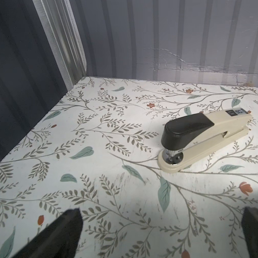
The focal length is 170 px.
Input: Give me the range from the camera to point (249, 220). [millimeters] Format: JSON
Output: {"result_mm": 80}
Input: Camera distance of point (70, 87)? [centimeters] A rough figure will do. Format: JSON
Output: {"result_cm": 48}
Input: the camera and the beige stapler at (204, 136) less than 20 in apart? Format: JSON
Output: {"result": true}
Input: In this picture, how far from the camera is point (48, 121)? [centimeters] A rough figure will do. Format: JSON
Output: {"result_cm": 34}
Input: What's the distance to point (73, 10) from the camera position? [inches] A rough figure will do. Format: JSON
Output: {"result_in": 16}
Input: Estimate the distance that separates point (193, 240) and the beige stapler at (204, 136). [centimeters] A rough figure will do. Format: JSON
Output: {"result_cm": 11}
